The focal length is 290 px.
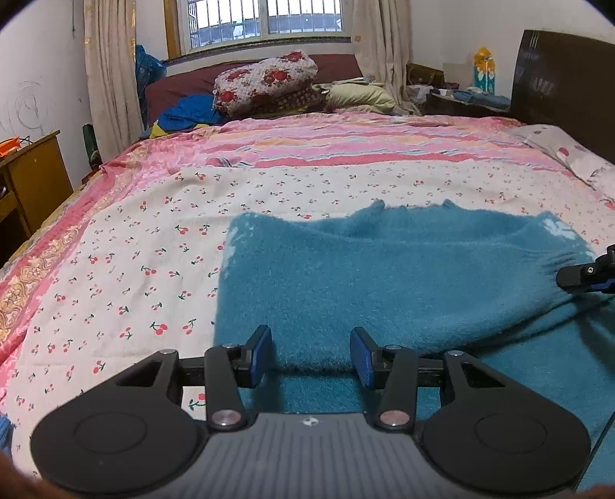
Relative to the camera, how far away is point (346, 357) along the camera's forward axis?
16.4 centimetres

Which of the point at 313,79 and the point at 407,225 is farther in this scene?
the point at 313,79

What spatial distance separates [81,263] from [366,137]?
67.8 cm

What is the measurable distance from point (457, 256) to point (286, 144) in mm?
543

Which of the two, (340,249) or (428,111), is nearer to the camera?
(340,249)

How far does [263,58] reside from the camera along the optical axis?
1.637m

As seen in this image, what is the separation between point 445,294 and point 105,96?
2.276 meters

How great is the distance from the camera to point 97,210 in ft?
1.608

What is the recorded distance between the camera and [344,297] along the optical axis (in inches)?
7.87

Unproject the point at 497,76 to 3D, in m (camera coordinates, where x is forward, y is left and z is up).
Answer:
(1.244, -1.199, 1.231)

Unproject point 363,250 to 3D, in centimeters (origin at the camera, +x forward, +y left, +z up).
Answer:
(24.5, -4.5, 1.4)

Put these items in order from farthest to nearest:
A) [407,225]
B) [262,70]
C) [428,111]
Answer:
[428,111], [262,70], [407,225]

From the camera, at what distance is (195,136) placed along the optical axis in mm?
865

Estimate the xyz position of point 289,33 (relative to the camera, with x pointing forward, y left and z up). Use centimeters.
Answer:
(160.5, 16.4, 173.0)

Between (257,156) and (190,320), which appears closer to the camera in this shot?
(190,320)

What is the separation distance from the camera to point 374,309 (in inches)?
7.41

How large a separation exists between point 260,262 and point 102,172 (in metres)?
0.881

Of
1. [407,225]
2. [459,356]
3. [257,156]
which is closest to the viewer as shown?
[459,356]

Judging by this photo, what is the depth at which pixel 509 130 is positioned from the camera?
871mm

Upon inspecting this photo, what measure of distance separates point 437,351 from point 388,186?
13.31 inches

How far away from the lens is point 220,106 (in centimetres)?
134.3

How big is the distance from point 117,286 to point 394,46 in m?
2.201

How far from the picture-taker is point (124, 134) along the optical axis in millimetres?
1555
